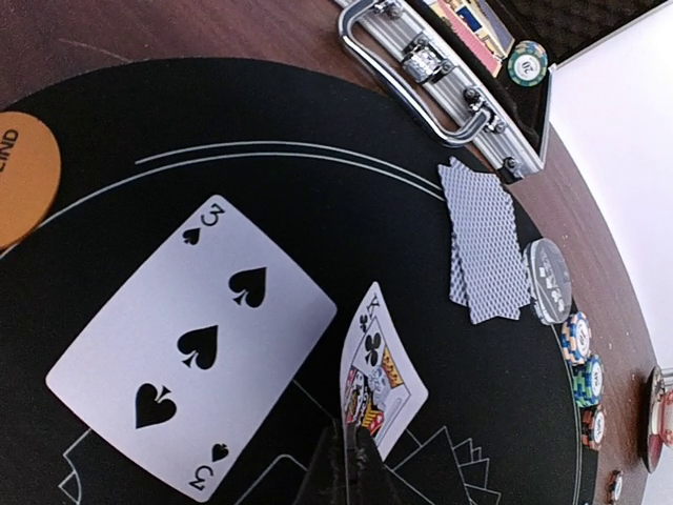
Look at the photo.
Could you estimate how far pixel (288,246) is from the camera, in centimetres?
12.8 cm
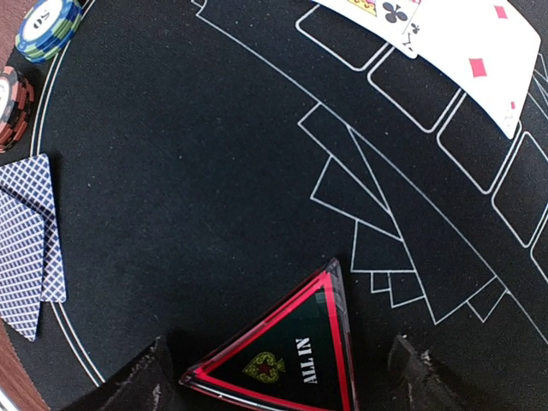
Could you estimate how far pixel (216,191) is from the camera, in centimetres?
9.6 cm
